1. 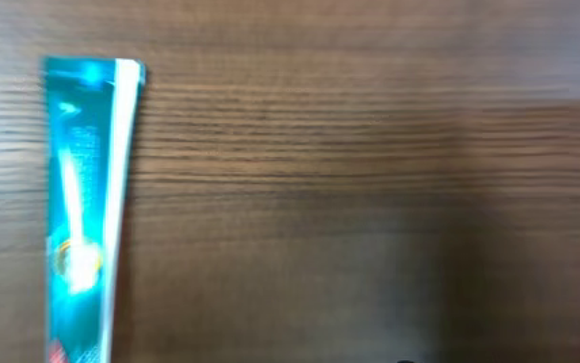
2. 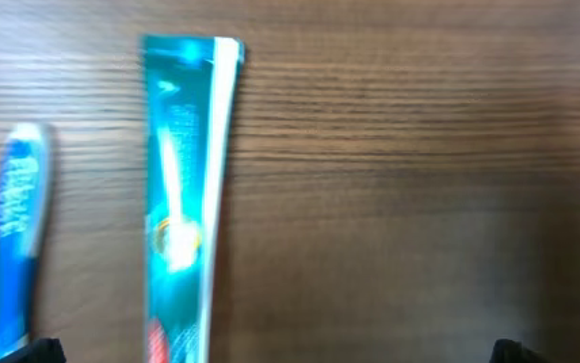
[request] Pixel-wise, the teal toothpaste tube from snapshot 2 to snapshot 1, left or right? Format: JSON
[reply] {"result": "left"}
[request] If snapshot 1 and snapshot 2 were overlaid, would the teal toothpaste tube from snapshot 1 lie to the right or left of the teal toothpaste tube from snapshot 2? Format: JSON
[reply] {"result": "left"}
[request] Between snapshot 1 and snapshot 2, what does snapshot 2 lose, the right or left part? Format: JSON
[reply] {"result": "right"}
